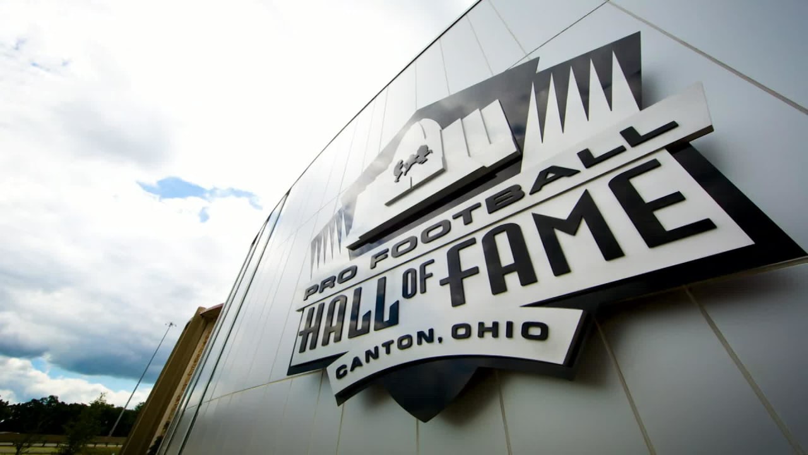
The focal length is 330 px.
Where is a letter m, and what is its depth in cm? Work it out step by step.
Pixel: (571, 229)
Edge pixels: (541, 238), (608, 228)
Size in the image = √((608 − 541)² + (238 − 228)²) = 68 px
Real size ≈ 36.0 cm
Distance = focal length × real size ÷ size in the image = 330 × 36.0 ÷ 68 = 174.7 cm
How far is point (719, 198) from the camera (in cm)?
141.0
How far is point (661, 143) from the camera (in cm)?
163.4
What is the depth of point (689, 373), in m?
1.360
